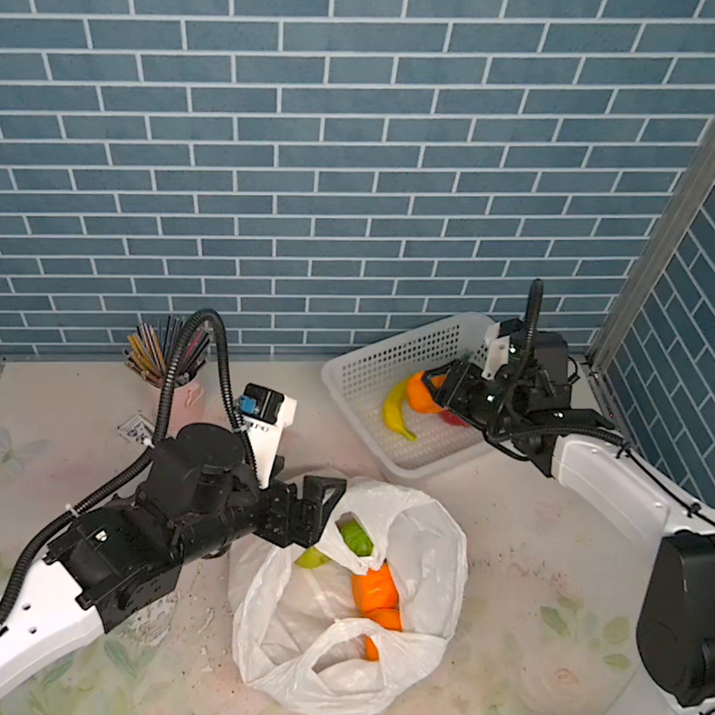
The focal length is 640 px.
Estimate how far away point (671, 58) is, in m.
0.86
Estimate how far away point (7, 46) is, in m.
0.84
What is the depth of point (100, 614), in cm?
48.0
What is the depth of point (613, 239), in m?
1.08
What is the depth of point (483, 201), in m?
1.02
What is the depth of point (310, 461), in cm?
107.8
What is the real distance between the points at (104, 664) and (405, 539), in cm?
44.4
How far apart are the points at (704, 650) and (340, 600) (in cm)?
50.4
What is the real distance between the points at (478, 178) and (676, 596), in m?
0.71
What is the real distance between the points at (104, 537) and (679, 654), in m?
0.45
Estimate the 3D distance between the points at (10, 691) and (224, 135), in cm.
77.2
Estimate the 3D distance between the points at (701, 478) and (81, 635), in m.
0.95
